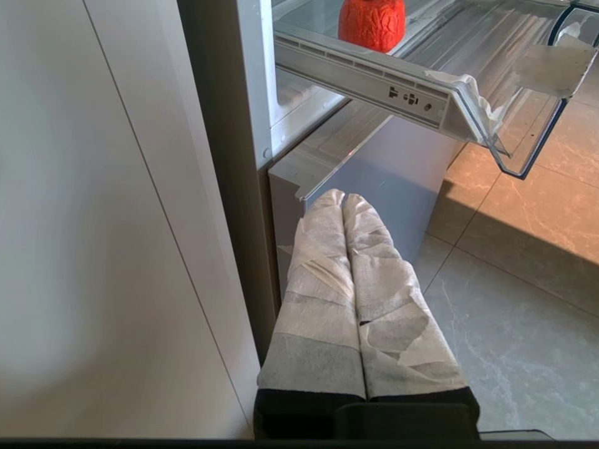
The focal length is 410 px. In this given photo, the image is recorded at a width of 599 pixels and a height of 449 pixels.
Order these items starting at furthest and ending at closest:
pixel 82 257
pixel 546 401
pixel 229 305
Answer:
pixel 546 401
pixel 229 305
pixel 82 257

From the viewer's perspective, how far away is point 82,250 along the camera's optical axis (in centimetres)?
32.2

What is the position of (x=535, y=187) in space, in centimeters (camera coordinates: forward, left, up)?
(154.8, -89.4, 14.1)

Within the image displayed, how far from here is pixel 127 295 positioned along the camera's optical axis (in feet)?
1.278

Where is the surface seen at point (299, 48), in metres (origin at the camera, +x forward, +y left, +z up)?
(0.402, 0.001, 0.172)

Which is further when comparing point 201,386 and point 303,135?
point 201,386

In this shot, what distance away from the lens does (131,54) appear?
11.02 inches

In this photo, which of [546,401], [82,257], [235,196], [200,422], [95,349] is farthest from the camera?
[546,401]

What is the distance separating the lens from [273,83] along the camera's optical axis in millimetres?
397

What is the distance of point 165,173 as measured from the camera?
0.358 metres

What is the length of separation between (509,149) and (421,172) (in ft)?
1.401

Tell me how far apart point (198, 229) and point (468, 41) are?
0.543 m

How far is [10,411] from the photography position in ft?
1.098

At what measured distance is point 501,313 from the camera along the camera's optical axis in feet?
3.963

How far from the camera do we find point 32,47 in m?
0.230

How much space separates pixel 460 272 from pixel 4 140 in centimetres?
128.0

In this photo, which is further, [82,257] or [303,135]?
[303,135]

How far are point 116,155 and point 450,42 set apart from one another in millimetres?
568

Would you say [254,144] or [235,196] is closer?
[254,144]

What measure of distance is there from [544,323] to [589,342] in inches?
4.82

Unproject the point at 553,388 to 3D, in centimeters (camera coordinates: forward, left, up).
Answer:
(106.3, -66.8, -43.4)

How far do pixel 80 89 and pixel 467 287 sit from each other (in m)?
1.234

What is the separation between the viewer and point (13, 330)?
0.303 metres
